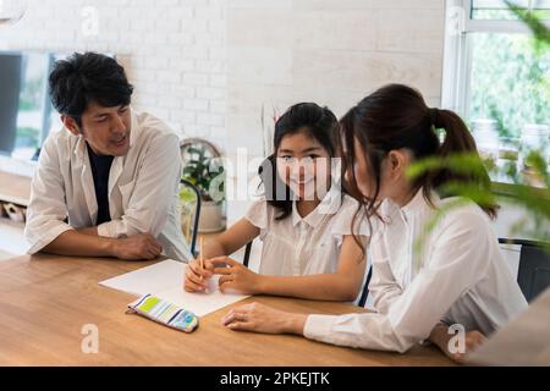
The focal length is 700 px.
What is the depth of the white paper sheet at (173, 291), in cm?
185.8
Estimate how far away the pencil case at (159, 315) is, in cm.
162.8
